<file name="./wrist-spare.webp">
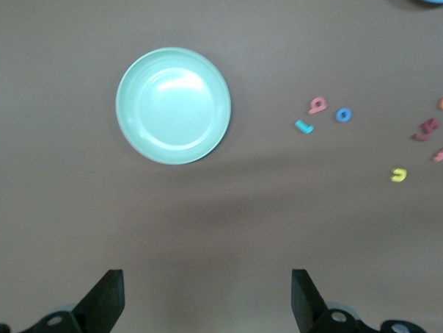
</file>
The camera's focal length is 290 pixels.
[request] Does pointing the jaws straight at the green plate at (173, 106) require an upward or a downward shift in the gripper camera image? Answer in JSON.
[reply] {"estimate": "up"}
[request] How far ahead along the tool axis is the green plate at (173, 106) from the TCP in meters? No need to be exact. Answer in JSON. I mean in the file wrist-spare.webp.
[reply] {"estimate_m": 0.36}
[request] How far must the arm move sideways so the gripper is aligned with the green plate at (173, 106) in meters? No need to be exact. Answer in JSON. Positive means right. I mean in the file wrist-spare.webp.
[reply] {"right_m": -0.09}
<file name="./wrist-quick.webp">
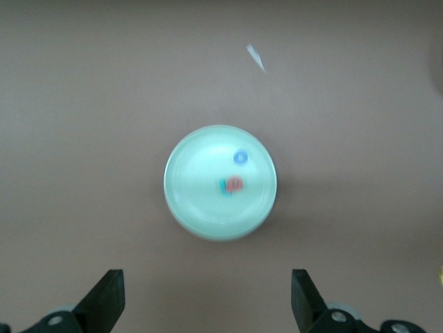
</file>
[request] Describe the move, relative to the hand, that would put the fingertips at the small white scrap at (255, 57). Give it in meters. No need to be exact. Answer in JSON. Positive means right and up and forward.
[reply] {"right_m": 0.06, "up_m": 0.22, "forward_m": 0.35}
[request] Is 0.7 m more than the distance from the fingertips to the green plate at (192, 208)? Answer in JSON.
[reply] {"estimate": true}
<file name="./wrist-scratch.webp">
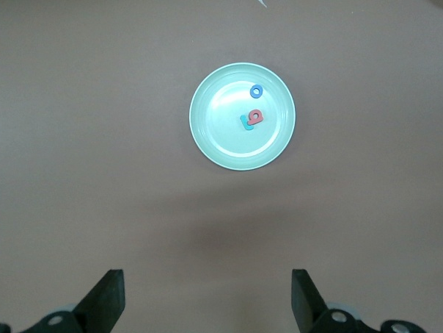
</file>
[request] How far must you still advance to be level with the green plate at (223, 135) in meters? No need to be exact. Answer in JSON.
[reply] {"estimate_m": 0.40}
